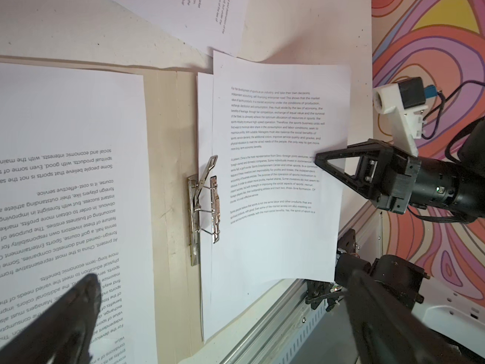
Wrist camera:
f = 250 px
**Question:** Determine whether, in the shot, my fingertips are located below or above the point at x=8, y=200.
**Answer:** Below.

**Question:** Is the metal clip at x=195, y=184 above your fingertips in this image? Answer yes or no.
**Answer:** Yes.

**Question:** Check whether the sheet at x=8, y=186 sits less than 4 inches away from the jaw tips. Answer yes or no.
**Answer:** No.

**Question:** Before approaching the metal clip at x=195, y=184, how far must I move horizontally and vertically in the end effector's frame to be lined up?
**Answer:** Left by 1.0 inches and down by 2.9 inches.

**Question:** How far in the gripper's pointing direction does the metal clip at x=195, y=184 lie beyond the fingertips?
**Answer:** About 6.8 inches.

